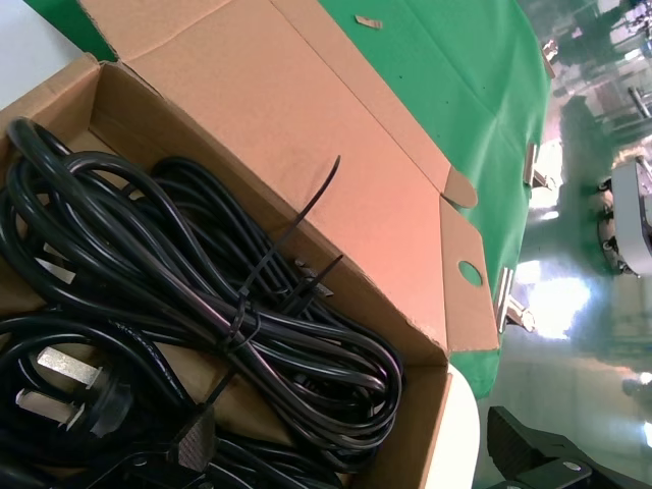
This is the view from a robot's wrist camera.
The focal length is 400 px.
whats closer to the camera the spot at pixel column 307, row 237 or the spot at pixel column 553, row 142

the spot at pixel column 307, row 237

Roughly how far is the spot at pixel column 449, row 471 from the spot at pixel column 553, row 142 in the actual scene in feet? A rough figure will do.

approximately 10 feet

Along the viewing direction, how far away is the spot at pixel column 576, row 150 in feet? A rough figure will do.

approximately 10 feet

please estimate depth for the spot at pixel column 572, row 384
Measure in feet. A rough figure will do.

approximately 8 feet

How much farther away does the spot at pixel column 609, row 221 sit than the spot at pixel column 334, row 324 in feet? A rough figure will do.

approximately 9 feet

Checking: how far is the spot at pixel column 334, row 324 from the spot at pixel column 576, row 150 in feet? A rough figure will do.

approximately 12 feet

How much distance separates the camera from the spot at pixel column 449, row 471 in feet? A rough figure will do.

approximately 1 foot

